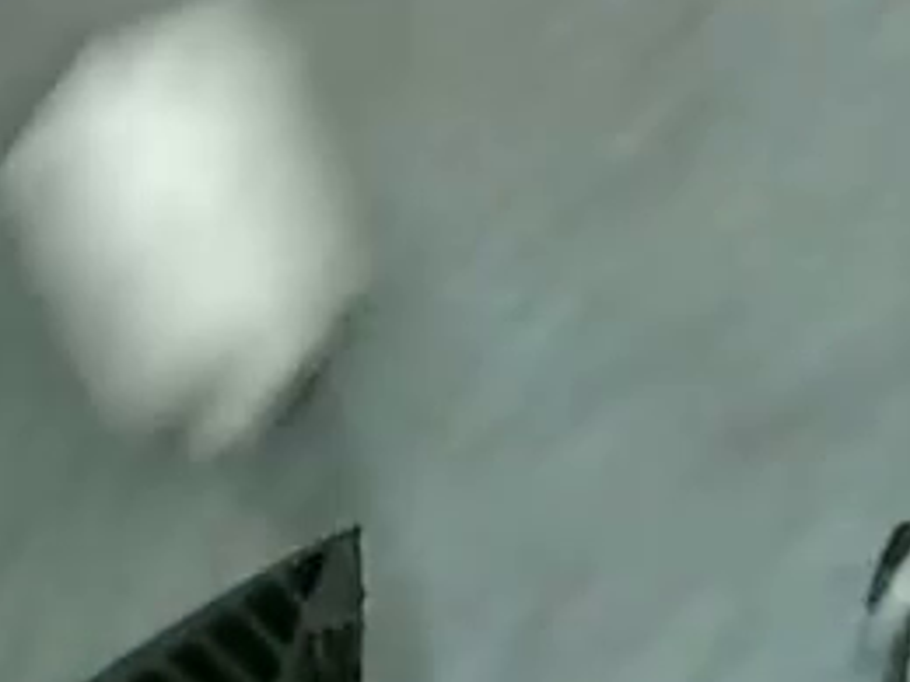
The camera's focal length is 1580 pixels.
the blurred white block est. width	52 millimeters
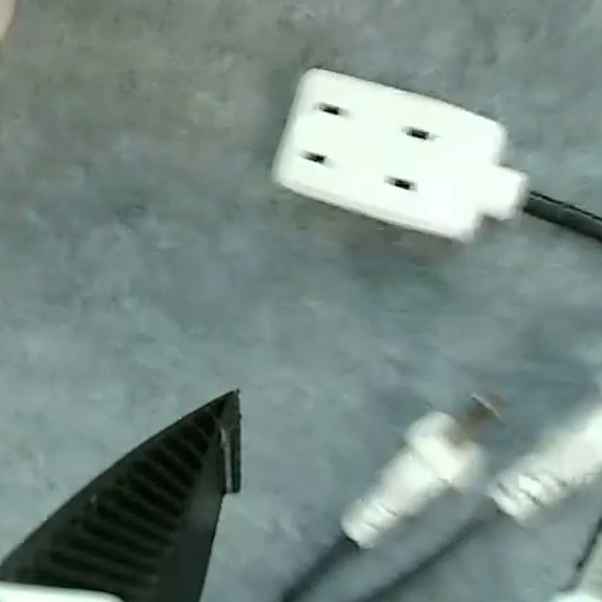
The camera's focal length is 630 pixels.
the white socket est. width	32 millimeters
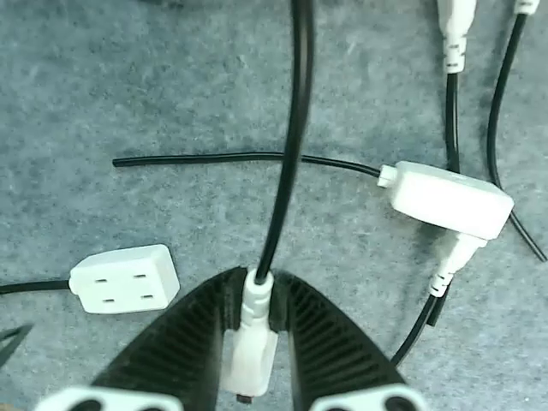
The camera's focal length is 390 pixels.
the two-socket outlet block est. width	32 millimeters
